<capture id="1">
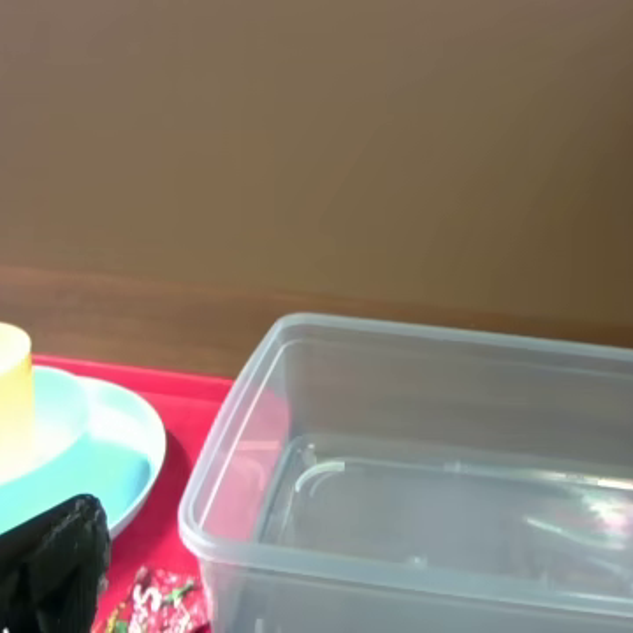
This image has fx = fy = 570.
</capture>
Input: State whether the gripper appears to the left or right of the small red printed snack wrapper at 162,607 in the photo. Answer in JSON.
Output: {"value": "right"}
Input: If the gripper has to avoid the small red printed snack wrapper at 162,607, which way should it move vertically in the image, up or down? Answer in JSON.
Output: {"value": "up"}
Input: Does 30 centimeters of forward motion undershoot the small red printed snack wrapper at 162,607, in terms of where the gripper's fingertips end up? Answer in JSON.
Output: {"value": false}
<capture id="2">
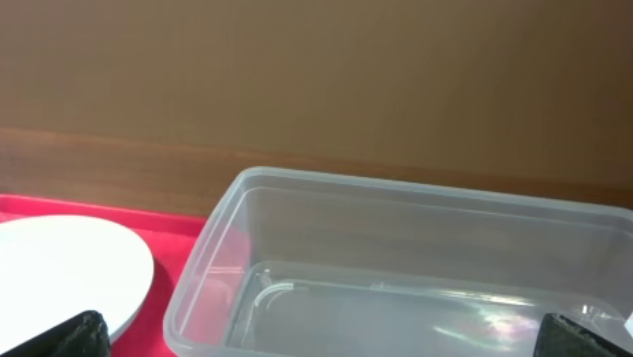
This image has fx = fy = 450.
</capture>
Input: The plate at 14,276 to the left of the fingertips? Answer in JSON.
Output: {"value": true}
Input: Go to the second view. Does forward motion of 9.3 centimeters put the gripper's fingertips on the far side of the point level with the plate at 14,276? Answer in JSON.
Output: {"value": false}
